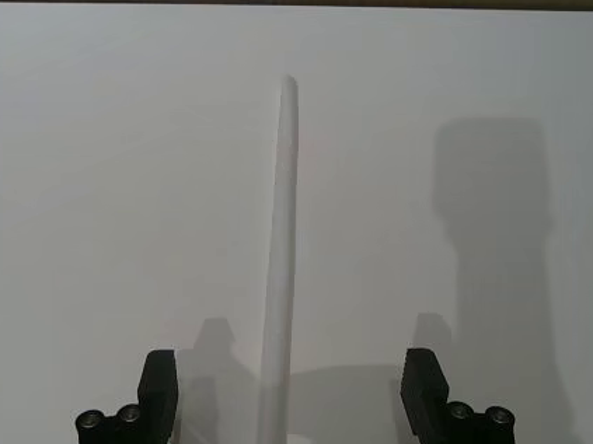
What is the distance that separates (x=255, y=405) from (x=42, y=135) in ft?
0.552

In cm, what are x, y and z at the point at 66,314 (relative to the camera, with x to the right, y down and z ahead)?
(-8.8, 3.6, 20.6)

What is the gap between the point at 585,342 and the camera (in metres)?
0.218

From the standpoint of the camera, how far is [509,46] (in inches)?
13.62

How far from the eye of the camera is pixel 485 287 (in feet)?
0.755

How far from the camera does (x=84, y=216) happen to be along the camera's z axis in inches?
9.27

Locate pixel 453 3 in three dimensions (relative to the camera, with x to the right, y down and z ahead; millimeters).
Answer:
(102, -142, 372)

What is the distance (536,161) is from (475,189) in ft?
0.135

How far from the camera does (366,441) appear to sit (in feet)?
0.609

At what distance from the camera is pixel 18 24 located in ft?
1.036

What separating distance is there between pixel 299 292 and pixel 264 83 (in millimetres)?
132

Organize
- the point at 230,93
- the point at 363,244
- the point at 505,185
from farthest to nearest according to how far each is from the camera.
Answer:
the point at 230,93
the point at 505,185
the point at 363,244

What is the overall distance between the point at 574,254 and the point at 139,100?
220 millimetres

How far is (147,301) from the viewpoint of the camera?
21.3cm

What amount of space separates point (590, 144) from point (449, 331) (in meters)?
0.148

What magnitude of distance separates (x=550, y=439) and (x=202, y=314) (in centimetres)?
13.3

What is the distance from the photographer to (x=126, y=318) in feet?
0.680

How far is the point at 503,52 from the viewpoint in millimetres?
341

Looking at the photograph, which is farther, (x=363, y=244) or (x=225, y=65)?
(x=225, y=65)

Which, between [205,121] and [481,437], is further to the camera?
[205,121]

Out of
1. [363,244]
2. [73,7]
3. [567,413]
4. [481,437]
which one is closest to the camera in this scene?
[481,437]

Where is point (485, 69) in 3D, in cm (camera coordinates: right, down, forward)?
(10.9, -8.8, 32.9)

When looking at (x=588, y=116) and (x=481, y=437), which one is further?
(x=588, y=116)
